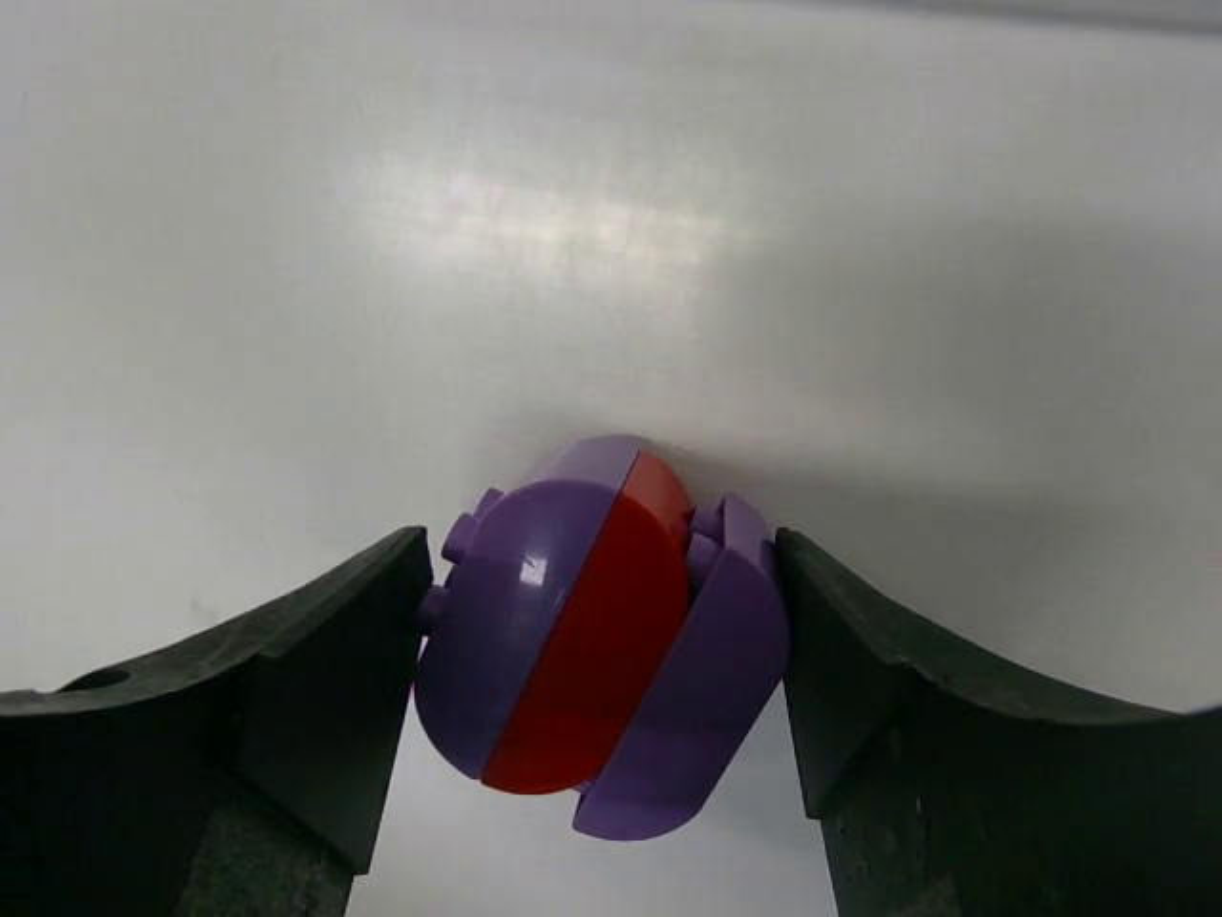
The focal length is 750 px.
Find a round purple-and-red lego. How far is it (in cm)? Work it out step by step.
Pixel: (596, 640)
Edge pixels: (444, 544), (754, 723)
Span in the image = sqrt((754 - 444)^2 + (723 - 544)^2) = 358 px
True span ≈ 6.2 cm
Depth = focal length * true span / span in the image = 750 * 6.2 / 358 = 13.0 cm
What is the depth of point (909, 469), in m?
0.148
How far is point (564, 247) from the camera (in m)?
0.152
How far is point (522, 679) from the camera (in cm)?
12.3
